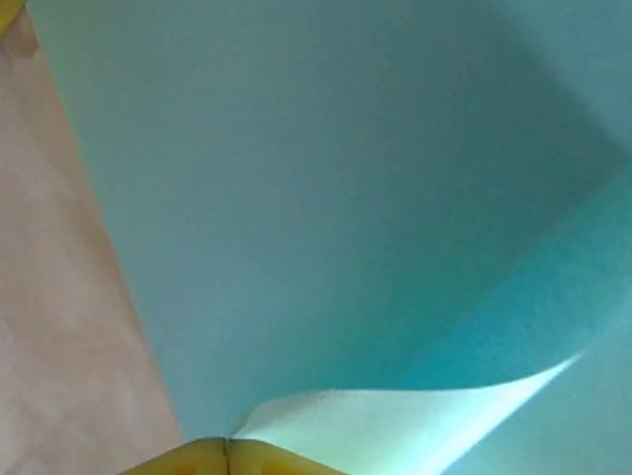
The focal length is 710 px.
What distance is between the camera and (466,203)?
8.5 cm

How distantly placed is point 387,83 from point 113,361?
0.342 ft

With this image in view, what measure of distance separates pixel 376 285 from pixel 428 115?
2.7 centimetres

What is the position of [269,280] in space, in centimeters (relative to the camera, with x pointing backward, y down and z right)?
(-11.3, 0.7, -0.8)

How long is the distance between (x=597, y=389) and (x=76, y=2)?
0.316 feet

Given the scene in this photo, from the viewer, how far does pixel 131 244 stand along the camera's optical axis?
0.439ft

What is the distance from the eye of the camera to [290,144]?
9.8 centimetres

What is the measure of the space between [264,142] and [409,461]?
0.048m

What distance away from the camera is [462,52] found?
0.254ft

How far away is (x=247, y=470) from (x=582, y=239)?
0.045m

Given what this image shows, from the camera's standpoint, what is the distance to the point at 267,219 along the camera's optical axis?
0.352 ft

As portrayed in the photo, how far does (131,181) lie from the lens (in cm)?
12.5

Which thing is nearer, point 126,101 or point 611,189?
point 611,189

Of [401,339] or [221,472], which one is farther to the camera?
[401,339]

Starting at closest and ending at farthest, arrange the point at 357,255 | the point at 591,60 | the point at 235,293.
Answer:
the point at 591,60, the point at 357,255, the point at 235,293

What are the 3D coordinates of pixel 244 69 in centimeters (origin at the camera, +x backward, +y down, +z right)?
(-9.7, -2.3, -1.0)

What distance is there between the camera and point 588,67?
7.0 centimetres

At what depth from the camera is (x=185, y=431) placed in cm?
15.2

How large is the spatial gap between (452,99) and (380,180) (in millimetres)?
15

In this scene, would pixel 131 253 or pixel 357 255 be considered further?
pixel 131 253

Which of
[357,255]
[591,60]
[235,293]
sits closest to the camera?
[591,60]

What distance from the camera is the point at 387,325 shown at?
0.101 m

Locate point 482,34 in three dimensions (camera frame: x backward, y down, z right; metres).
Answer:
(-0.075, -0.021, 0.017)
